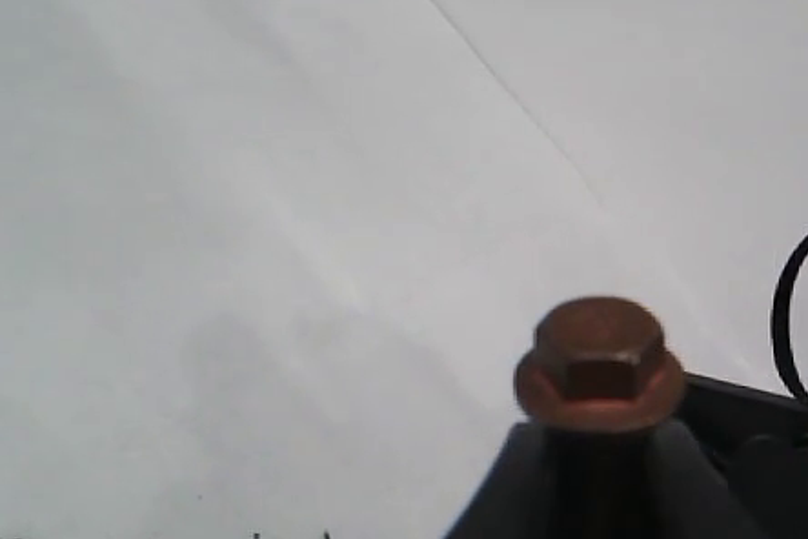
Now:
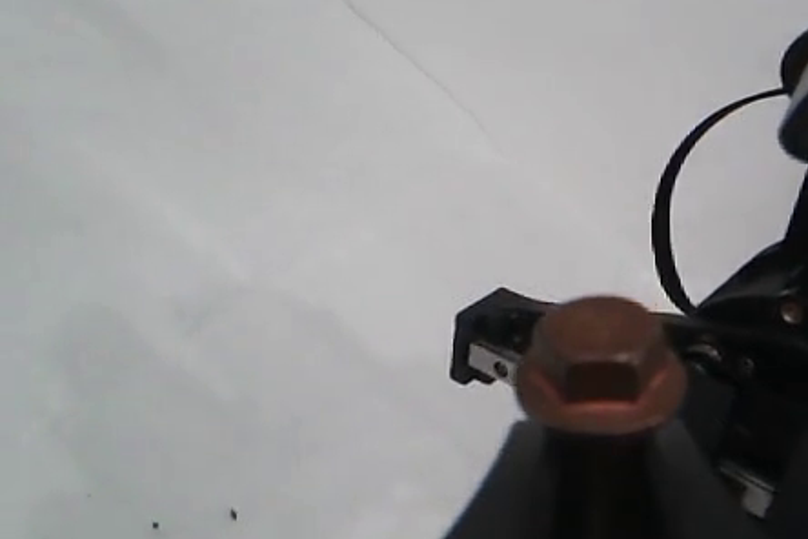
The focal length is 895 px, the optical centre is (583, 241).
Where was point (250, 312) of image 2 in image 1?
[363, 341]
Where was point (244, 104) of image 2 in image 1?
[381, 143]
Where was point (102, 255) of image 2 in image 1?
[240, 270]
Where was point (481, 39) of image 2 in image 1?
[605, 104]
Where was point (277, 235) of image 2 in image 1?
[396, 271]
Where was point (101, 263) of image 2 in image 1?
[238, 276]
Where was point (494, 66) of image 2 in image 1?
[614, 132]
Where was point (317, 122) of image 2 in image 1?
[444, 168]
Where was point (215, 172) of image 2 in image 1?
[348, 204]
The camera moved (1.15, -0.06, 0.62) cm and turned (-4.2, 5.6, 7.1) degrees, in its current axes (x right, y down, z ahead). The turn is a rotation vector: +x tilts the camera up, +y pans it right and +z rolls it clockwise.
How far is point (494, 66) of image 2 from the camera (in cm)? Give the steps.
Match in image 1: (614, 132)
Lens distortion: small
Corrected for the turn = (614, 132) rotated by (4.2, -5.6, -7.1) degrees = (508, 67)
Disparity in x = 508 - 494 = 14 px
Pixels from centre = 508 - 583 = -75 px
Depth = (focal length * move right - pixels from centre * move ahead) / disparity = (895 * 1.15 - (-75) * 0.62) / 14 = (1029.25 - (-46.5)) / 14 = 1075.75 / 14 = 76.8 cm
